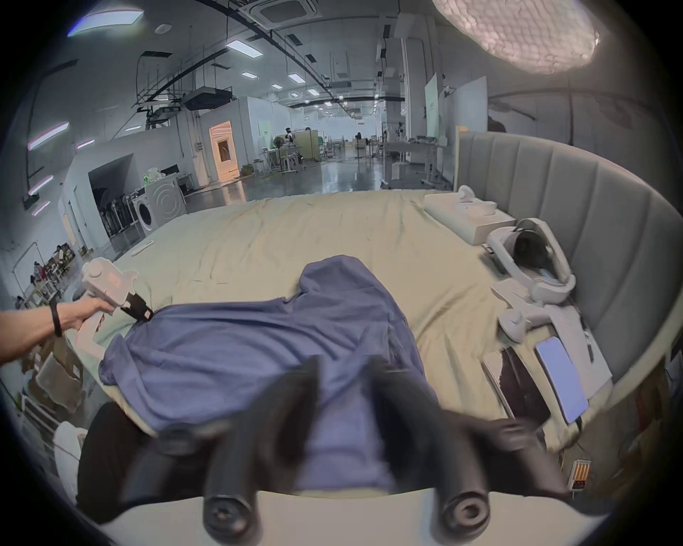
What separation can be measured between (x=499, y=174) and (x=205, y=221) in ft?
4.470

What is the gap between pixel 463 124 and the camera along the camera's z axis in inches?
84.94

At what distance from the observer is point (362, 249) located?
20.45 inches

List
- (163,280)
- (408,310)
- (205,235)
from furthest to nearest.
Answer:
(205,235) > (163,280) > (408,310)

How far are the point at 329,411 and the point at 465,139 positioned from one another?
3.720 ft

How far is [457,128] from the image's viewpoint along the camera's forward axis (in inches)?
30.34

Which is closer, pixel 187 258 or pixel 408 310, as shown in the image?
pixel 408 310

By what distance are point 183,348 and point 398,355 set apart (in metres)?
0.375

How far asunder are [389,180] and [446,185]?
1.035 m

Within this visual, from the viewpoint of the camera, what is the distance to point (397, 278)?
41.7 centimetres

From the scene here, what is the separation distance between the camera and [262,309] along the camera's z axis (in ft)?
1.174

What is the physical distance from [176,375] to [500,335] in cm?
56.3

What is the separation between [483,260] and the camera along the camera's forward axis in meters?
0.443

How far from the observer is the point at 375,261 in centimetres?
47.2

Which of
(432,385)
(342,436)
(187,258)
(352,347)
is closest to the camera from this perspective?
(342,436)

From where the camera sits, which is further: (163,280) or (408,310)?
(163,280)

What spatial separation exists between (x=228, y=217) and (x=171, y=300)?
0.592 m

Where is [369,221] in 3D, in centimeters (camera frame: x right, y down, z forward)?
(9.4, -17.2, 65.5)

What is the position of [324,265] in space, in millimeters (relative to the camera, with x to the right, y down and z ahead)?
(-37, -18, 436)

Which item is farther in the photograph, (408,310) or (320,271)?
(320,271)

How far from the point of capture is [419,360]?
0.851 ft

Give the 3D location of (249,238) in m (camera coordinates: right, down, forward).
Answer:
(-0.313, -0.118, 0.637)

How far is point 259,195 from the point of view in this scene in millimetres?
3514
